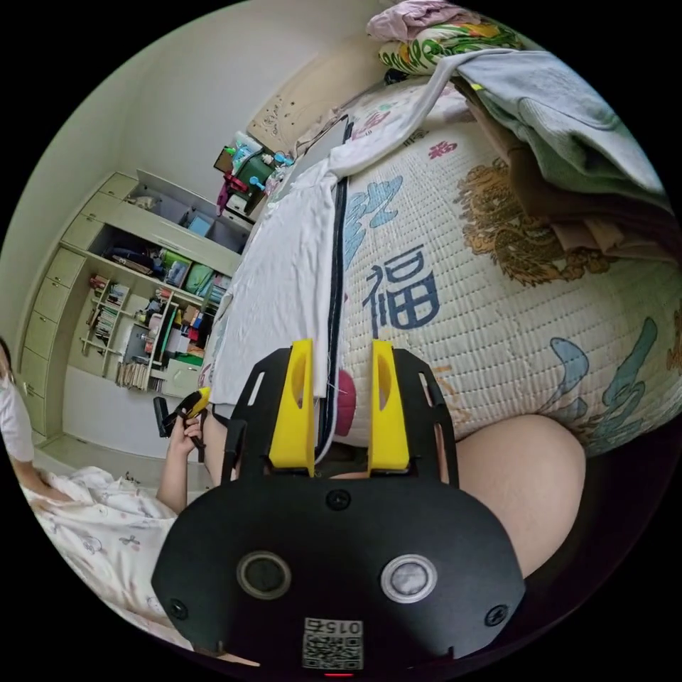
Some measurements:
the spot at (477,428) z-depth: 14 centimetres
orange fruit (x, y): not visible
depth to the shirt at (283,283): 34 centimetres
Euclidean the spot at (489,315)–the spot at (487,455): 10 centimetres
